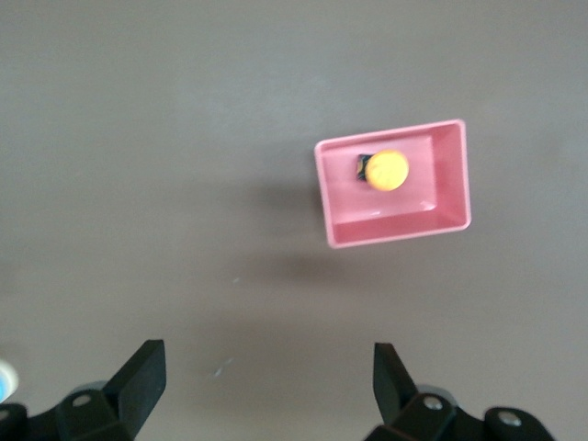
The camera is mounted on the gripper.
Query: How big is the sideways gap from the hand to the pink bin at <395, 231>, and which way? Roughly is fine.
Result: That's 12 centimetres to the right.
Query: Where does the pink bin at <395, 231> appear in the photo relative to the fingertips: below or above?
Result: The pink bin at <395, 231> appears above the fingertips in the photo.
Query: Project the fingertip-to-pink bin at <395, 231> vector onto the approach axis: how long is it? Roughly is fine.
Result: 22 centimetres or so.
